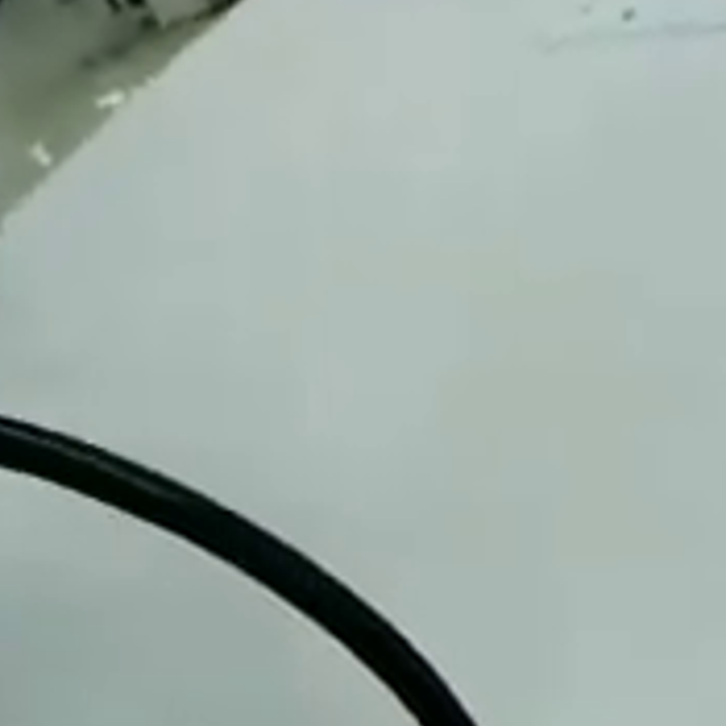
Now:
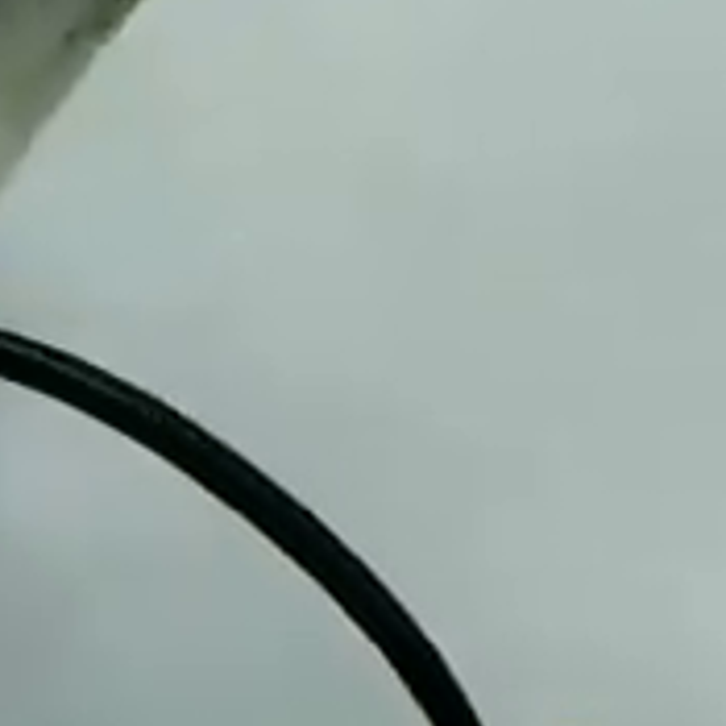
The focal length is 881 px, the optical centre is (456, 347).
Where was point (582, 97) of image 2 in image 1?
[605, 268]
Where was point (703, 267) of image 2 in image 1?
[696, 459]
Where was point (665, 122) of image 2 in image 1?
[681, 310]
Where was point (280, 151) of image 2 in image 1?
[301, 252]
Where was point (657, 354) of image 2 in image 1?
[643, 533]
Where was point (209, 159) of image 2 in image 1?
[228, 242]
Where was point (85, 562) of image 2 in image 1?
[56, 615]
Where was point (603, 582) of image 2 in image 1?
out of view
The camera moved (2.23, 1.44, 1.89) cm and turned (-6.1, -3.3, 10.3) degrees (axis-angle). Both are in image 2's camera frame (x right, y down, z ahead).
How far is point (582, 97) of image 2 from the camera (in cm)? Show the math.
Match in image 1: (605, 268)
Lens distortion: too large to triangulate
Estimated depth: about 32.4 cm
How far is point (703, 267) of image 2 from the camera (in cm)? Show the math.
Match in image 1: (696, 459)
Lens distortion: too large to triangulate
Estimated depth: about 24.4 cm
